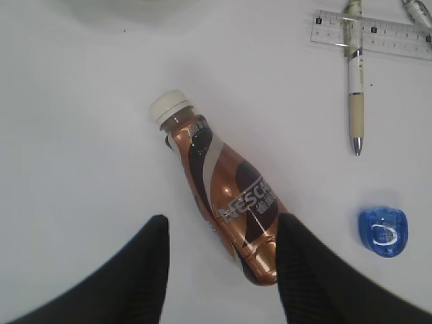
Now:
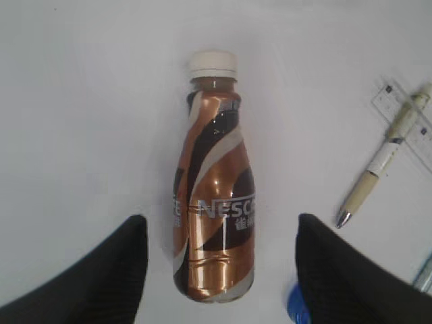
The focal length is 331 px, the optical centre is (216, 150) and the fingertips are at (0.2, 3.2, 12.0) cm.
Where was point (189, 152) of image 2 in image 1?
[191, 179]
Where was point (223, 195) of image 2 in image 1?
[235, 194]
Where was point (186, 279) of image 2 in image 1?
[252, 272]
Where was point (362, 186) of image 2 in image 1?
[354, 109]
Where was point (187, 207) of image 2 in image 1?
[215, 221]
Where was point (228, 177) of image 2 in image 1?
[229, 179]
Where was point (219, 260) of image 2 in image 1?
[267, 242]
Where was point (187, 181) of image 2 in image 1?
[203, 202]
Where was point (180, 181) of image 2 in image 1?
[199, 205]
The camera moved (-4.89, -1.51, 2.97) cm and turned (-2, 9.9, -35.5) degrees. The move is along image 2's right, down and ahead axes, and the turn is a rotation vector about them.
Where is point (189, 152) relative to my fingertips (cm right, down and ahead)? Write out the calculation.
Match in image 1: (191, 179)
Lens distortion: small
With the camera's turn undone = (191, 179) rotated by (2, -9.9, 35.5) degrees = (127, 131)
Parallax in x = 127 - 189 = -62 px
Pixels from centre = 127 - 216 = -89 px
Depth = (focal length × move right - pixels from centre × move ahead) / parallax = (331 × (-4.89) - (-89) × 2.97) / (-62) = (-1618.59 - (-264.33)) / (-62) = -1354.26 / (-62) = 21.8 cm
Right of the camera = (x - centre x) × depth / focal length = (189 - 216) × 21.8 / 331 = -1.8 cm
Down from the camera = (y - centre y) × depth / focal length = (152 - 150) × 21.8 / 331 = 0.1 cm
Offset = (right, down, depth) - fingertips = (-1.8, 0.1, 21.8) - (0.2, 3.2, 12.0) = (-2.0, -3.1, 9.8) cm
If I closed now, would that point be between the fingertips? no
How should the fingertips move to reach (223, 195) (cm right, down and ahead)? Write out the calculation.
Match in image 1: (235, 194)
Lens distortion: small
With the camera's turn undone = (235, 194) rotated by (2, -9.9, 35.5) degrees = (155, 169)
Parallax in x = 155 - 223 = -68 px
Pixels from centre = 155 - 216 = -61 px
Depth = (focal length × move right - pixels from centre × move ahead) / parallax = (331 × (-4.89) - (-61) × 2.97) / (-68) = (-1618.59 - (-181.17)) / (-68) = -1437.42 / (-68) = 21.1 cm
Right of the camera = (x - centre x) × depth / focal length = (223 - 216) × 21.1 / 331 = 0.4 cm
Down from the camera = (y - centre y) × depth / focal length = (195 - 150) × 21.1 / 331 = 2.9 cm
Offset = (right, down, depth) - fingertips = (0.4, 2.9, 21.1) - (0.2, 3.2, 12.0) = (0.2, -0.3, 9.1) cm
If I closed now, would that point be between the fingertips? no
